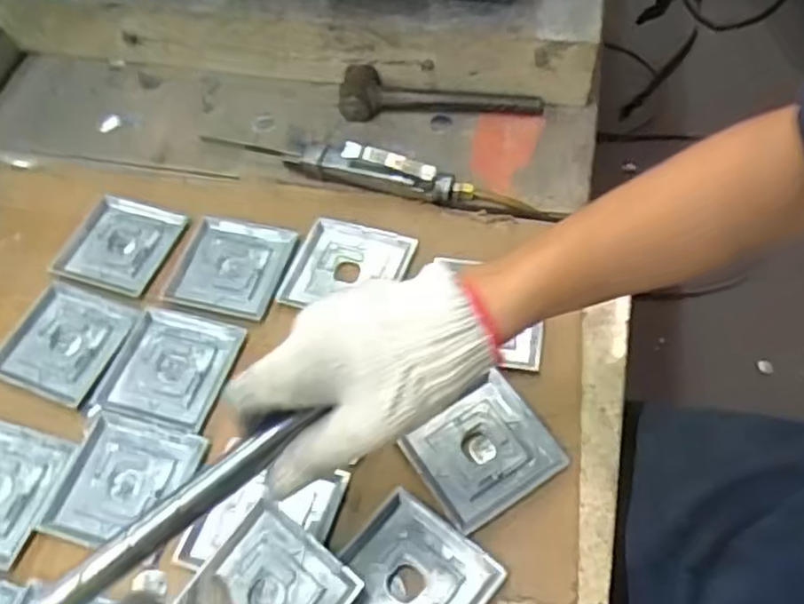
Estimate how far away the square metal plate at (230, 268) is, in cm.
59.4
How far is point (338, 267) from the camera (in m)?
0.577
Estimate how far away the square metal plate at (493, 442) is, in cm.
48.6
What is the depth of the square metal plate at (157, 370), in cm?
54.6
